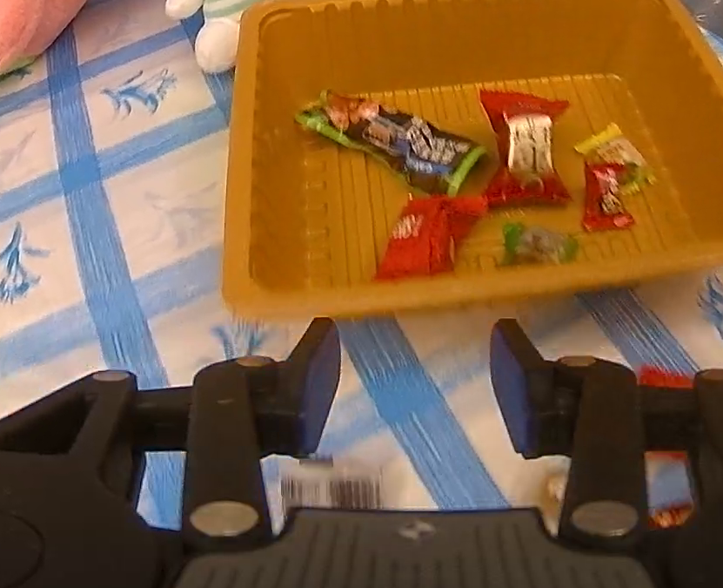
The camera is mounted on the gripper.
viewer distance to the point at (445, 26): 368 mm.
the point at (445, 26) to the point at (84, 231) straight line: 253 mm.
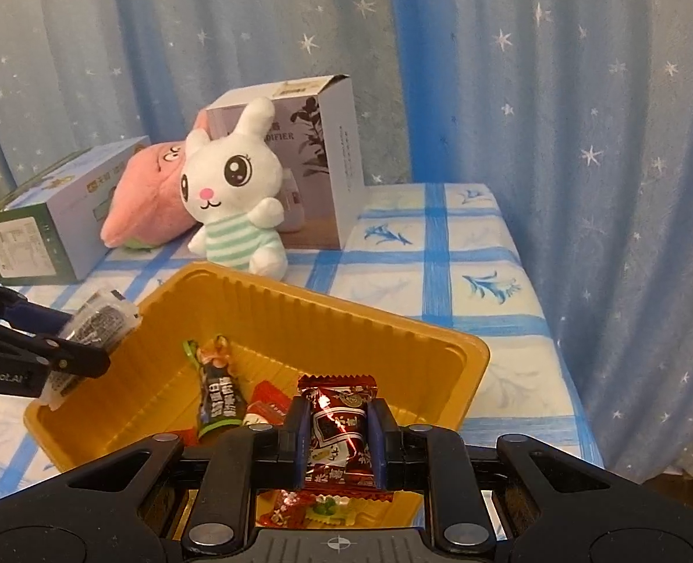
viewer distance to the point at (29, 221): 473 mm.
the point at (603, 411) to the point at (143, 220) straight line: 873 mm.
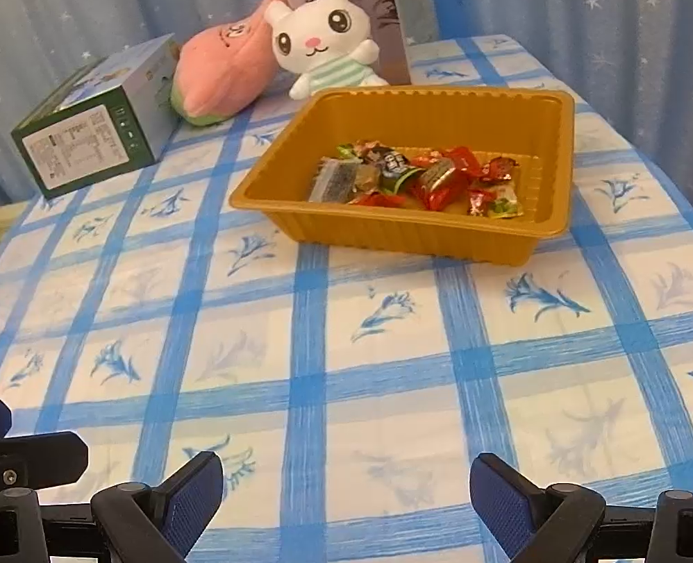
viewer distance to the point at (621, 88): 776 mm.
the point at (279, 328) to the point at (621, 88) straight line: 751 mm.
